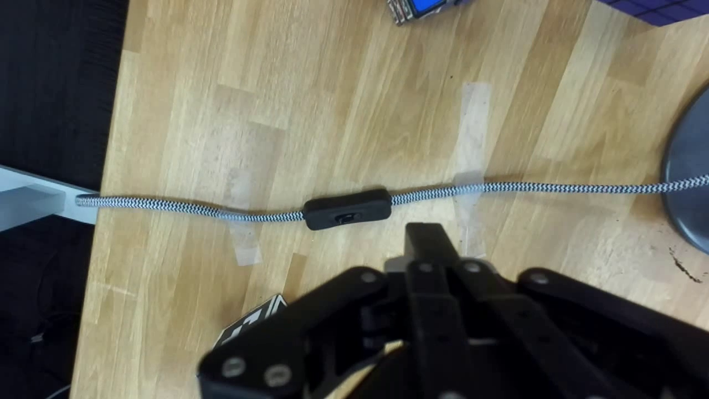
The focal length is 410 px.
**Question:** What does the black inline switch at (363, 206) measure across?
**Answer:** Measured across, the black inline switch at (363, 206) comes to 1.9 centimetres.

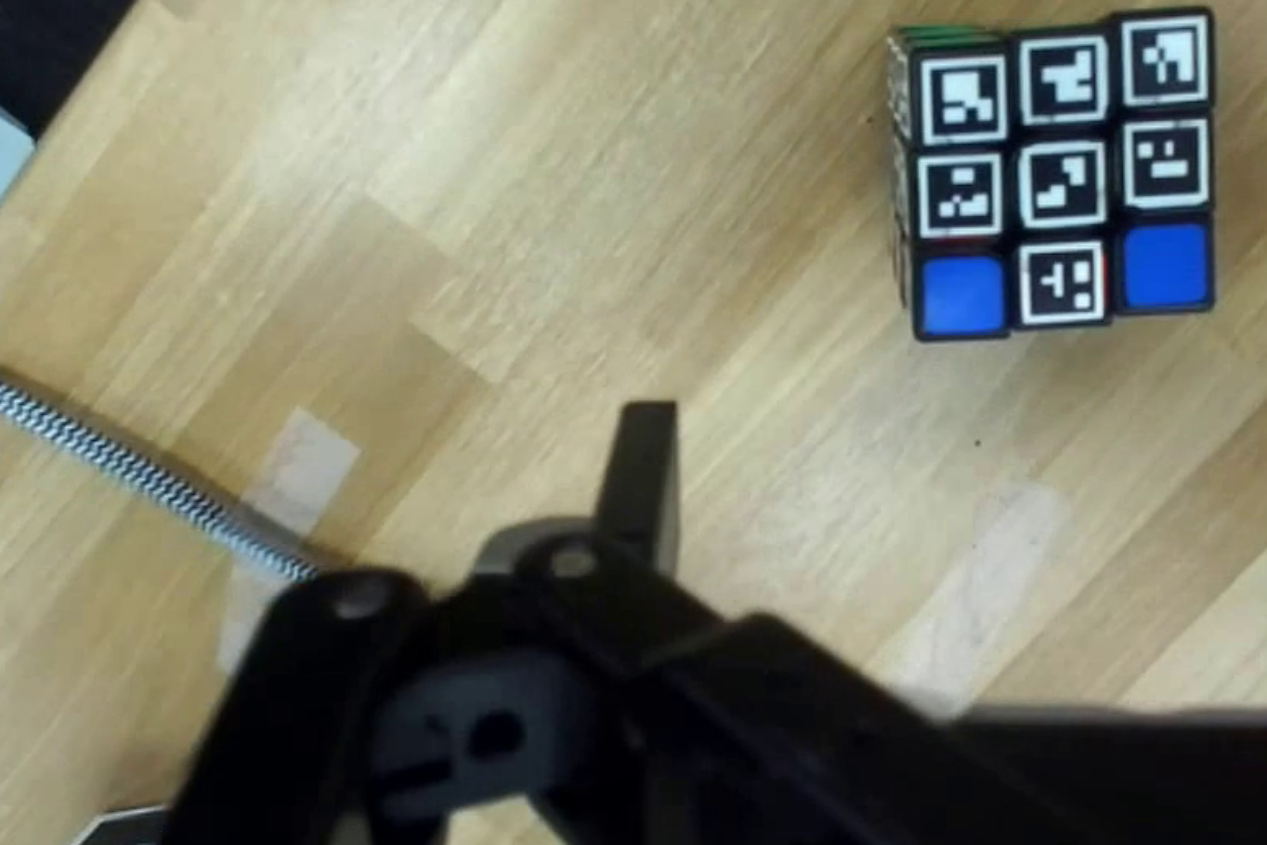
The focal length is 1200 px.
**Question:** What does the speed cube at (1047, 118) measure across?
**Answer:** Measured across, the speed cube at (1047, 118) comes to 5.7 centimetres.

